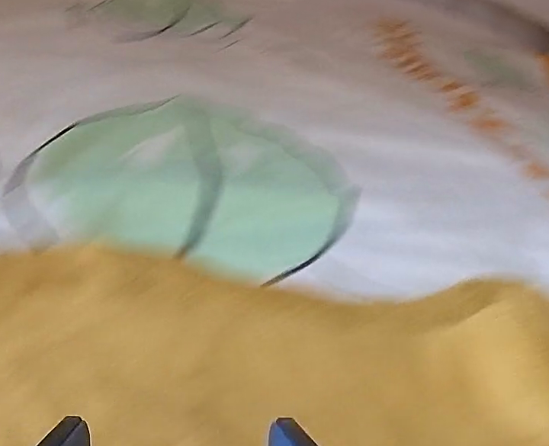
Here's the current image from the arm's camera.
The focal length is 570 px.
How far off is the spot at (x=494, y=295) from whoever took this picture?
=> 33 cm.
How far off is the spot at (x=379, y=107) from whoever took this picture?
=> 60 cm.
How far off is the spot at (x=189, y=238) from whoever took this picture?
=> 32 cm.
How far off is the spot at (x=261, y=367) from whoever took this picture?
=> 24 cm.
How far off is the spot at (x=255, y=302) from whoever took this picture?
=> 28 cm.
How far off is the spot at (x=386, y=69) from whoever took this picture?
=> 78 cm.
